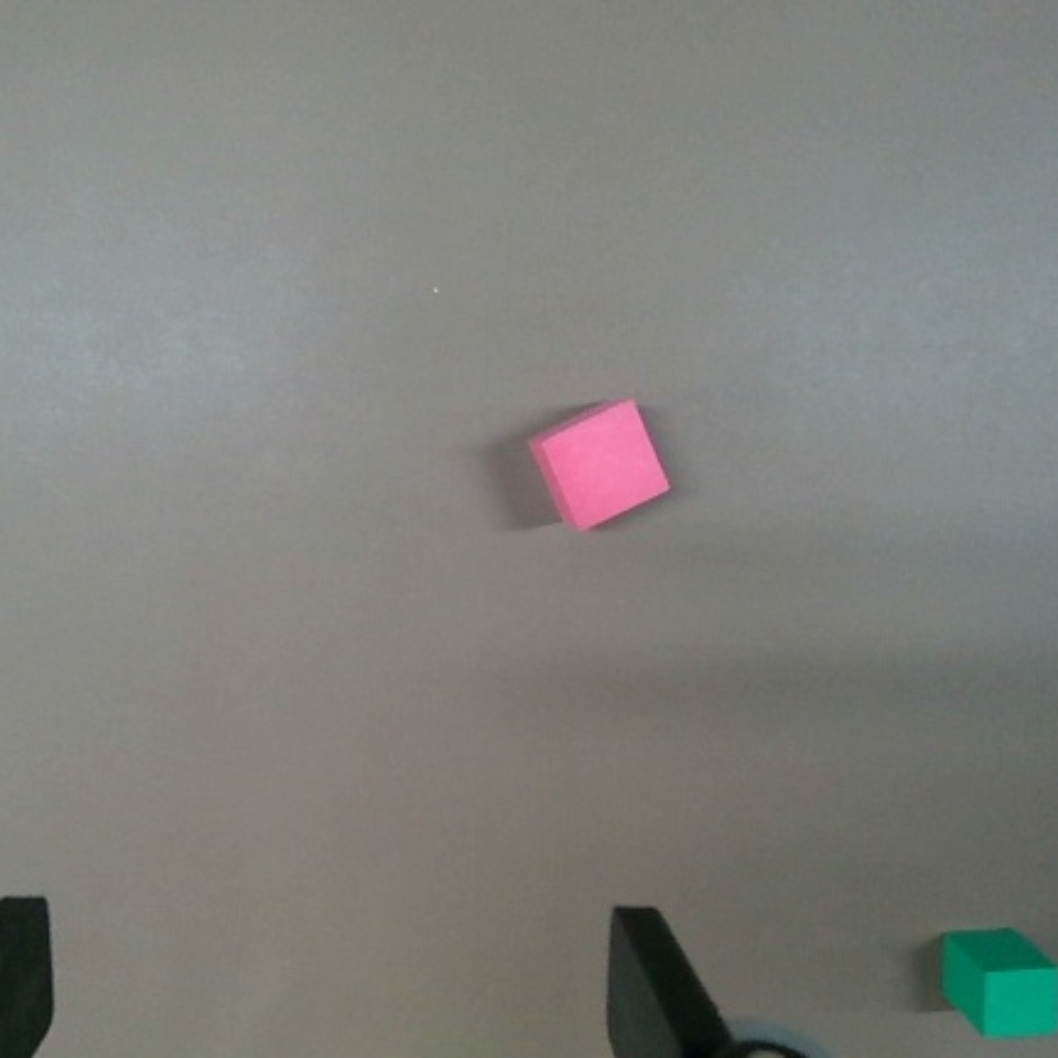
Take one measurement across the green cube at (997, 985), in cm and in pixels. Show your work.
Actual size ≈ 7.2 cm
Opposite edges: (997, 929), (997, 1037)
Size in the image = 1037 - 929 = 108 px
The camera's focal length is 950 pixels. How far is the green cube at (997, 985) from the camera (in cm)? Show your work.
Depth = focal length · actual size / size in the image = 950 · 7.2 / 108 = 63.3 cm
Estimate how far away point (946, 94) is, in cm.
57.5
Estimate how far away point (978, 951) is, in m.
0.657
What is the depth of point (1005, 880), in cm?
66.9
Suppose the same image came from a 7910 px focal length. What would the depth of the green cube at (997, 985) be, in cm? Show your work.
Depth = focal length · actual size / size in the image = 7910 · 7.2 / 108 = 527.3 cm
